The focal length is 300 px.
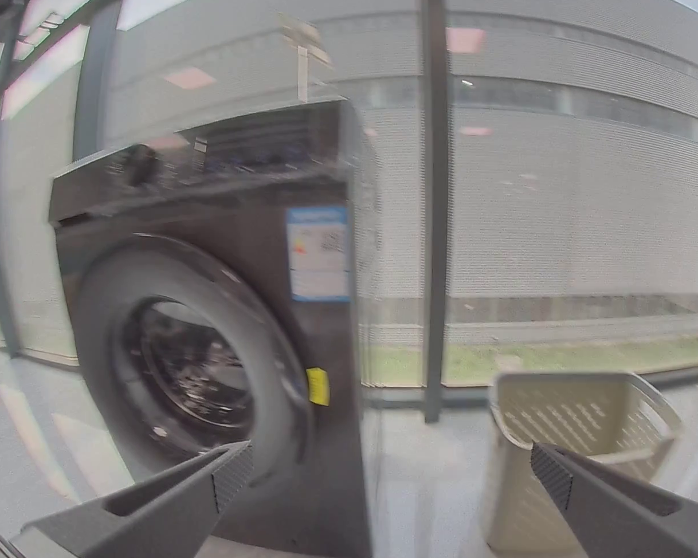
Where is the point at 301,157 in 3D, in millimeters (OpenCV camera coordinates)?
(-53, -133, 318)

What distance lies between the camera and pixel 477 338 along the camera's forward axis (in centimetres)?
93.4

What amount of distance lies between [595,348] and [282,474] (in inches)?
43.97

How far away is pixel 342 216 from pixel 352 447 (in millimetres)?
321

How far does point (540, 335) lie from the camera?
2.934 ft

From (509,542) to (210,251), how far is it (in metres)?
0.770

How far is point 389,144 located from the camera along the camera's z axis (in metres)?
0.892

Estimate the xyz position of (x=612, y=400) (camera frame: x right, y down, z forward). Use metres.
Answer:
(0.615, 0.284, 0.503)

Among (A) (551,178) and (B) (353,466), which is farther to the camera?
(A) (551,178)

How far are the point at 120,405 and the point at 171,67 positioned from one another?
1.225m

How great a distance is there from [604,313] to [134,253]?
1306 mm

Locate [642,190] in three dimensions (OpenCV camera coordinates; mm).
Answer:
(965, -318, 695)

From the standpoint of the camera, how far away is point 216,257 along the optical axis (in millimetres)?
371

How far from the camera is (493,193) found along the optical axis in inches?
31.83

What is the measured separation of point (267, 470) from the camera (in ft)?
1.460

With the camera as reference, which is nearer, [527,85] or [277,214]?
[277,214]

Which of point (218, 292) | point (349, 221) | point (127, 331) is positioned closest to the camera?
point (349, 221)

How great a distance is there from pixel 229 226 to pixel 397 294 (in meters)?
0.693

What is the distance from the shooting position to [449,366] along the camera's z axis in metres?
0.972

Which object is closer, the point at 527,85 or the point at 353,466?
the point at 353,466

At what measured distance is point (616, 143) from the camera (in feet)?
2.233

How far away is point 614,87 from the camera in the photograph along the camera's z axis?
2.071ft

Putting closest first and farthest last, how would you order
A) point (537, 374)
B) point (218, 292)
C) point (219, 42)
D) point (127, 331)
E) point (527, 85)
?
point (218, 292), point (127, 331), point (537, 374), point (527, 85), point (219, 42)
